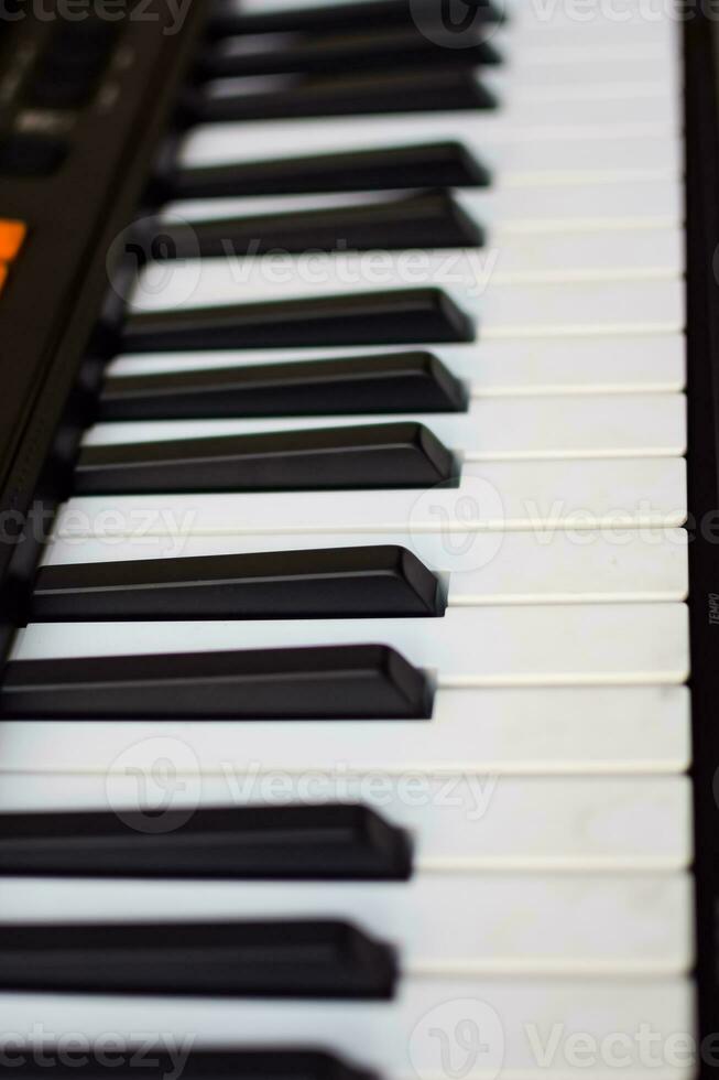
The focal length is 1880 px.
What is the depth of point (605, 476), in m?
0.391
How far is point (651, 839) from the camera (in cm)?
33.5
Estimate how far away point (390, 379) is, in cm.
40.5
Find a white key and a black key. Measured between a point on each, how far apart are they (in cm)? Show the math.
White key: at (432, 643), depth ≈ 36.5 cm
Black key: at (243, 587), depth ≈ 37.5 cm
Offset in the image plane ≈ 3.9 cm
Depth offset = 37.5 − 36.5 = 1.0 cm
Distance = √(offset in the image plane² + depth offset²) = √(3.9² + 1.0²) = 4.0 cm
